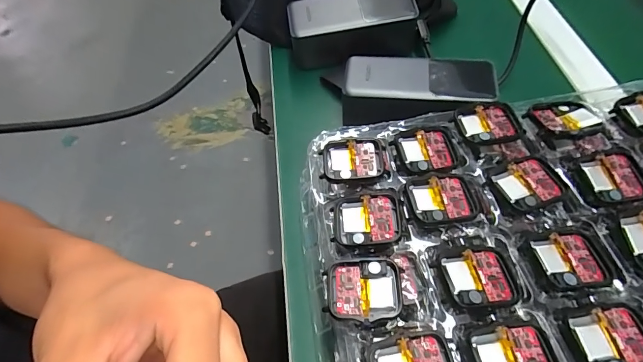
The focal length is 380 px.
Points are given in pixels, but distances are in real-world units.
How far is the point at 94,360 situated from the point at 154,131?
1.23 m

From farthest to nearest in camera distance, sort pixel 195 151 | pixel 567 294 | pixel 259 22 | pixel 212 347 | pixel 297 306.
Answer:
pixel 195 151 > pixel 259 22 > pixel 297 306 > pixel 567 294 > pixel 212 347

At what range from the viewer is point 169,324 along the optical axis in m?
0.15

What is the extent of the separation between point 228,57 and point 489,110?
1.15 meters

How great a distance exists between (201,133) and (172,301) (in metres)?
1.20

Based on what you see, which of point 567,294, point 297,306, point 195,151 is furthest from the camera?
point 195,151

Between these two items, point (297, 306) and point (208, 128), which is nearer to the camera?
point (297, 306)

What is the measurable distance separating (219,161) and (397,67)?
3.172 feet

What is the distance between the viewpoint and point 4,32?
1690 mm

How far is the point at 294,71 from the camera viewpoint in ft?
1.39

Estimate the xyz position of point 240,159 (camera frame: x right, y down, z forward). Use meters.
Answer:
(-0.259, -0.069, 1.218)

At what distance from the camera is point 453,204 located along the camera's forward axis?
0.25m

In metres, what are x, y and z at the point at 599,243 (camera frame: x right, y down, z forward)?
(0.169, 0.038, 0.235)

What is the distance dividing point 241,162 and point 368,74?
3.027ft

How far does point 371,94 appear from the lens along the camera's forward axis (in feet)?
1.09

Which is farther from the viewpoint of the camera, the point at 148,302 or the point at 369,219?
the point at 369,219

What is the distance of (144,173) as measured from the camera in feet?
4.10

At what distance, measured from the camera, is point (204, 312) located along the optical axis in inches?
6.16

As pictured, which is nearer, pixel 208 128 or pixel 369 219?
pixel 369 219

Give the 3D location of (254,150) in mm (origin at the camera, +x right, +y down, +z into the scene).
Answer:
(-213, -96, 1210)

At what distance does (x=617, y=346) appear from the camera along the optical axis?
0.20 metres

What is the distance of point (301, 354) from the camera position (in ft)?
0.84

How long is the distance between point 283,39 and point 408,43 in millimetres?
139
